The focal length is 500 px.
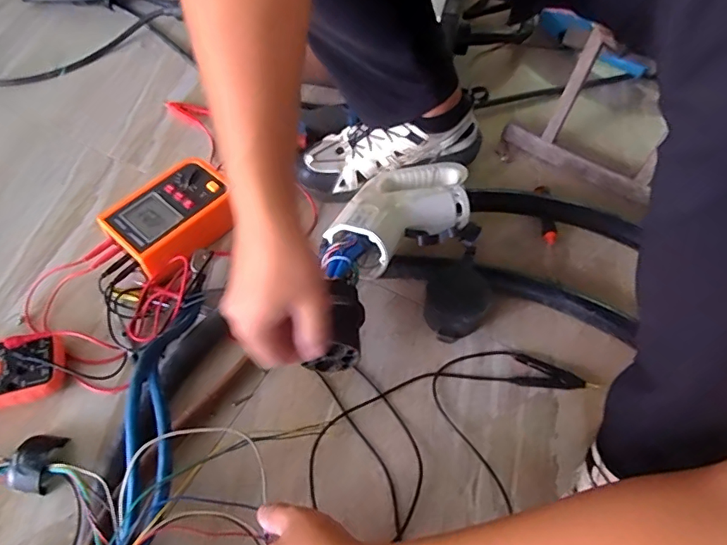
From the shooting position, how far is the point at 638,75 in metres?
0.877

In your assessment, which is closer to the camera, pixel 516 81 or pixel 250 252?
pixel 250 252

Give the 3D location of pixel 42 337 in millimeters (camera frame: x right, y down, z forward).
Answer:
(-372, 76, 549)

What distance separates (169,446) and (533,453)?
1.200ft

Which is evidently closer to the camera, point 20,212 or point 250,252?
point 250,252

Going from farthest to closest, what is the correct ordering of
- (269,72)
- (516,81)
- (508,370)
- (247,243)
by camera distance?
1. (516,81)
2. (508,370)
3. (247,243)
4. (269,72)

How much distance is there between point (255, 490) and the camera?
49.4cm

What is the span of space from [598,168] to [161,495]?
0.704m

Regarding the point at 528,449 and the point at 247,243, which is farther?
the point at 528,449

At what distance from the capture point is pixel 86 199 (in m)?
0.718

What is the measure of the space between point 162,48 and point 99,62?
12.1 cm

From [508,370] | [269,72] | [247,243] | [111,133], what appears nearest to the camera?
[269,72]

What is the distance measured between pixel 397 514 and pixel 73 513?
325 mm

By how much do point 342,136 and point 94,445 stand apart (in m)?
0.505

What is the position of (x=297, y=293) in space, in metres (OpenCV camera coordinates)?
(-0.048, 0.015, 0.353)

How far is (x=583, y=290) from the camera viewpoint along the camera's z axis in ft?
2.164

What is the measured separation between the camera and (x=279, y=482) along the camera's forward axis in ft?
1.643

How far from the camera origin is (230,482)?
49.5 cm

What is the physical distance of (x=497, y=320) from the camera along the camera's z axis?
0.623m

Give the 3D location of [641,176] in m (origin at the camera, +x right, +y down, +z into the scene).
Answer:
(0.387, -0.135, 0.722)

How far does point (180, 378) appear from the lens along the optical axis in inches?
21.81

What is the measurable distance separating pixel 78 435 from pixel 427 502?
379mm

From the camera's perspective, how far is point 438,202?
62.1cm
